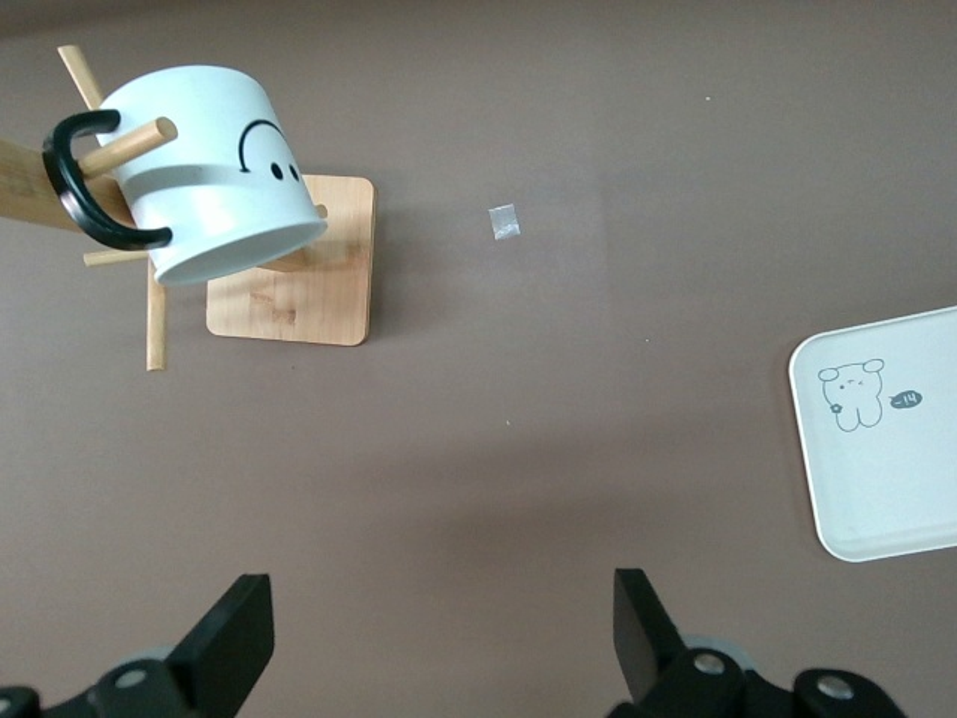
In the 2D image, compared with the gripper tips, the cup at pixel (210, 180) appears higher.
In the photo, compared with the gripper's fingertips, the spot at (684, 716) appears lower.
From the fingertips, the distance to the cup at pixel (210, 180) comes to 8.0 in.
